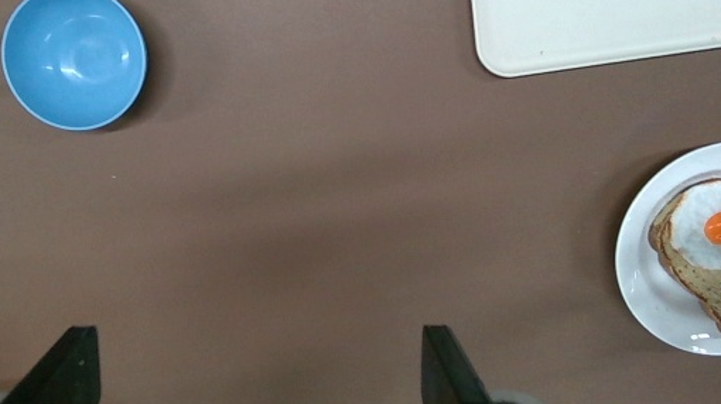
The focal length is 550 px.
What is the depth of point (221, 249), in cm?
57.9
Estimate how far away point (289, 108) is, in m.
0.556
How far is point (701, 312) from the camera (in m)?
0.559
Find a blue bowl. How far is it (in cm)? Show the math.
Location: (72, 55)
Edges: (20, 3), (128, 111)
Size in pixels = √((128 - 20)² + (111 - 3)²) = 153 px
Actual size ≈ 14.2 cm
Distance = focal length · actual size / size in pixels = 550 · 14.2 / 153 = 51.0 cm
